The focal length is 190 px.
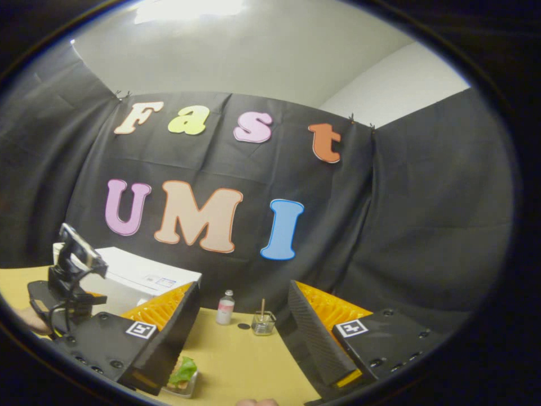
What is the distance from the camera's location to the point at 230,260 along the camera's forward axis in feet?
2.52

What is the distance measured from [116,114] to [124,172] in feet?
1.90

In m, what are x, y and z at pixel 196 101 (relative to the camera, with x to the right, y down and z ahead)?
(-0.422, -0.712, 0.869)

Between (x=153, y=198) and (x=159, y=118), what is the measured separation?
55.8 cm

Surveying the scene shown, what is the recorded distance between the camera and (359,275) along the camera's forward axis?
30.47 inches

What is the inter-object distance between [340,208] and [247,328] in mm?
785

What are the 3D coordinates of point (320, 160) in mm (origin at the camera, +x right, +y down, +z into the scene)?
(277, -255, 929)

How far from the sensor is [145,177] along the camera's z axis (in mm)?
734

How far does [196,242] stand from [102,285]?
482 mm

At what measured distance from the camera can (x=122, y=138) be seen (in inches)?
28.69

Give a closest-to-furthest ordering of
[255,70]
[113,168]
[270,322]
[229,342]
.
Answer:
1. [229,342]
2. [270,322]
3. [113,168]
4. [255,70]

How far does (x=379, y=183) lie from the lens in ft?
2.86

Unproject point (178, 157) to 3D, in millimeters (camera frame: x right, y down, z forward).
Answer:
(-449, -261, 786)

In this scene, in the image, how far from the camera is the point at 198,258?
73.7cm

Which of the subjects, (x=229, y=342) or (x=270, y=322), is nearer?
(x=229, y=342)

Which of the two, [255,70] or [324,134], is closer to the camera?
[324,134]

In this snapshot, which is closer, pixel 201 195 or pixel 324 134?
pixel 201 195

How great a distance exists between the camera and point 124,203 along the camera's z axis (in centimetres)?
68.3

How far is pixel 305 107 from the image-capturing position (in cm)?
98.4

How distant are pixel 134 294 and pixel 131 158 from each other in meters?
0.79

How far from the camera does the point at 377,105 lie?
1034 mm

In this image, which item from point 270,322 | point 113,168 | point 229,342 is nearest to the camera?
point 229,342

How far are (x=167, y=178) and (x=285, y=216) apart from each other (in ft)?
2.00
